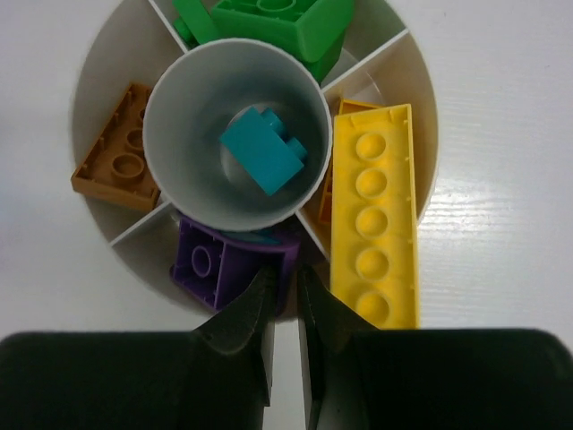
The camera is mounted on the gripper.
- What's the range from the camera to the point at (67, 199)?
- 9.6 inches.
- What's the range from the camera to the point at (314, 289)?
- 4.4 inches.
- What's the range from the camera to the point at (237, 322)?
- 3.3 inches.
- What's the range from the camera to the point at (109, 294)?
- 9.8 inches.
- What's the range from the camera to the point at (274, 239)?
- 5.6 inches.
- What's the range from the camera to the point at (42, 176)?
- 9.6 inches.
